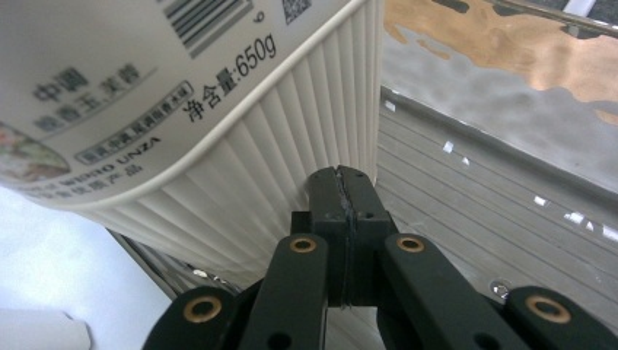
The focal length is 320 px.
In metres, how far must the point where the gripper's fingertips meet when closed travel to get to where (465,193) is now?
0.09

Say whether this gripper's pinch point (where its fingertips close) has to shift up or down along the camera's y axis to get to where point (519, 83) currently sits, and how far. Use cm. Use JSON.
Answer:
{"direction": "up", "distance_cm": 4.9}

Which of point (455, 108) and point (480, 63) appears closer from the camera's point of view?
point (480, 63)

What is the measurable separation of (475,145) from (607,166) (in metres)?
0.06

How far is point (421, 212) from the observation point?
0.16m

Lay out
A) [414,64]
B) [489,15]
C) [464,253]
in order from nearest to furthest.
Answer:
[489,15] → [464,253] → [414,64]

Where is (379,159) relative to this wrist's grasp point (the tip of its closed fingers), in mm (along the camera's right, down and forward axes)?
(32, -17, 70)

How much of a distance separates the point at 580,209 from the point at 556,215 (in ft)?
0.04

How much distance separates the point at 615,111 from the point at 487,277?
0.278 feet

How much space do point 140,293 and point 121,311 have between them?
0.01 metres

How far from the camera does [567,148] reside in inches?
5.92

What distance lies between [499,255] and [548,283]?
2.2 cm

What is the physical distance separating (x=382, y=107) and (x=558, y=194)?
103 millimetres

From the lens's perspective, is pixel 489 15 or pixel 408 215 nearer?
pixel 489 15

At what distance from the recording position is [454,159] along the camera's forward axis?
174mm

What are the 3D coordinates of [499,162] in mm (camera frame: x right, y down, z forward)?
(103, -7, 168)

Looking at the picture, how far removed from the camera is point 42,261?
0.18m

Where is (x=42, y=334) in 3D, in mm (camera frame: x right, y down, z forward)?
(-117, 70, 139)

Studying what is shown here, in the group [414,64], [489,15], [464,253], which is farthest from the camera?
[414,64]

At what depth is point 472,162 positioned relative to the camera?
0.17 meters

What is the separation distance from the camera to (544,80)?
0.435 feet

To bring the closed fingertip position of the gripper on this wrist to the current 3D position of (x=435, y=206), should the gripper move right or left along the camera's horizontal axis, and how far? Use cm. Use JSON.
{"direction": "right", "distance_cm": 5.7}

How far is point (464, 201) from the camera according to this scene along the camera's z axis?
163mm

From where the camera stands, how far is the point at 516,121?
15.8 cm

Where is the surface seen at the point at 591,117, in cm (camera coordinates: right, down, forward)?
(11.9, -2.5, 13.2)

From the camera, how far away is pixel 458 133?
0.18 m

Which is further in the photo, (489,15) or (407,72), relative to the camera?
(407,72)
